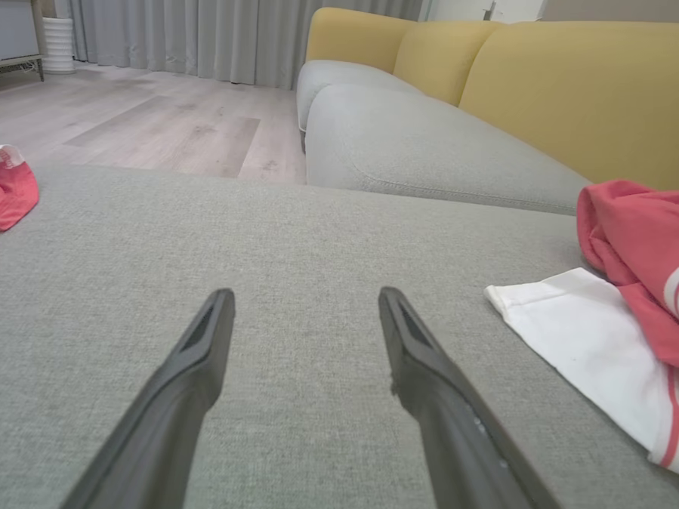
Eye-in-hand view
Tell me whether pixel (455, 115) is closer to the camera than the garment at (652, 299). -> no
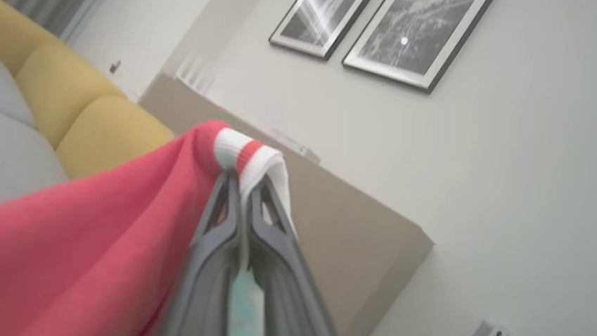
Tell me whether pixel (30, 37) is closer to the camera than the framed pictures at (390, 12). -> no
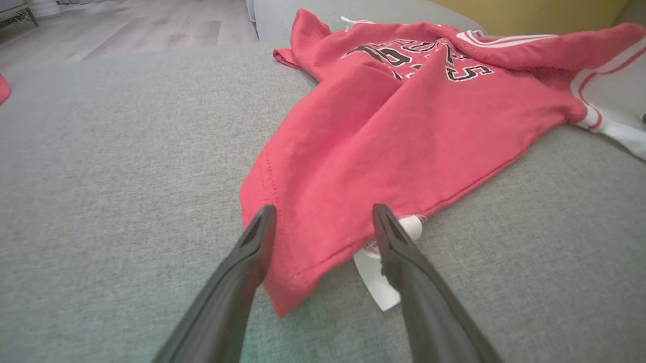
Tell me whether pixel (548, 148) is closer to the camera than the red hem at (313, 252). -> no
